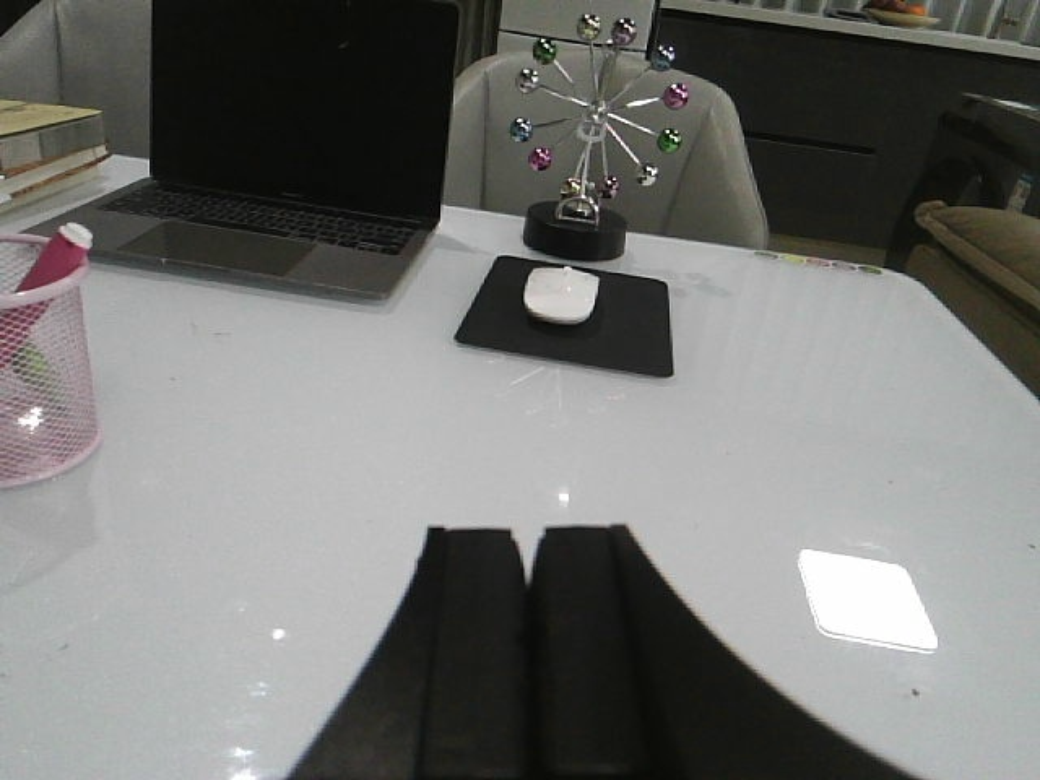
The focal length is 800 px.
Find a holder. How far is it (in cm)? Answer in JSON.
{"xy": [41, 381], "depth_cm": 37.8}
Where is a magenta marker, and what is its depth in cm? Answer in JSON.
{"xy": [47, 265], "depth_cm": 37.8}
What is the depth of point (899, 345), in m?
0.695
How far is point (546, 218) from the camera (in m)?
0.797
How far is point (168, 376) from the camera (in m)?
0.499
